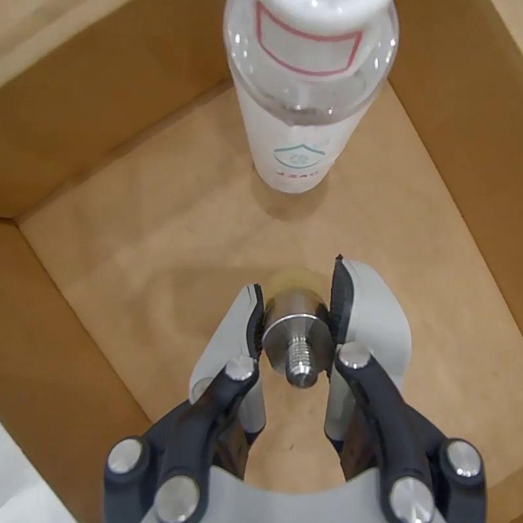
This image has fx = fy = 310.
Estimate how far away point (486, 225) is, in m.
0.159
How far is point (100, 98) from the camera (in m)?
0.121
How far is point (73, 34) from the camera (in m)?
0.092
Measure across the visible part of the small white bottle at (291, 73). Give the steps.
Physical size ≈ 3.6 cm
Endpoints: (232, 73), (387, 73)
Size in the image = 387 − 232 = 155 px
